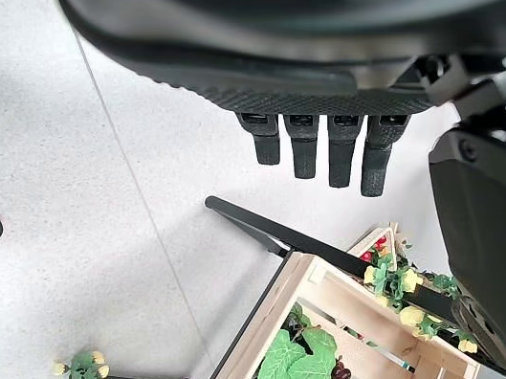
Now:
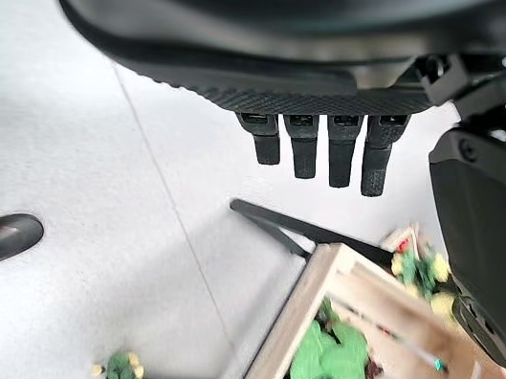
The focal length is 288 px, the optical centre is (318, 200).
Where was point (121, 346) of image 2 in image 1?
[86, 345]
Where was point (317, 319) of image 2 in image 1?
[286, 325]
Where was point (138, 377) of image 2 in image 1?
[103, 376]
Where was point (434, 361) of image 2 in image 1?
[402, 363]
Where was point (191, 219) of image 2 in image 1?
[163, 217]
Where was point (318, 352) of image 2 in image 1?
[285, 360]
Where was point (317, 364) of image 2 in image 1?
[283, 371]
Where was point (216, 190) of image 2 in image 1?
[191, 188]
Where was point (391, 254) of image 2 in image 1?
[365, 260]
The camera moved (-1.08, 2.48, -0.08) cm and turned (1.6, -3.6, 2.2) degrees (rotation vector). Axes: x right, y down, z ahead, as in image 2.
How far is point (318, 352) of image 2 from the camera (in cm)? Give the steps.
In image 1: (285, 360)
Lens distortion: small
Without the rotation = (285, 360) rotated by (-1.6, 3.6, -2.2) degrees = (309, 371)
Disparity in y = 371 − 352 = 19 px
Pixels from centre = 371 − 200 = 171 px
Depth = (focal length × move down − pixels from centre × move ahead) / disparity = (288 × 2.48 − 171 × (-0.08)) / 19 = (714.24 − (-13.68)) / 19 = 727.92 / 19 = 38.3 cm
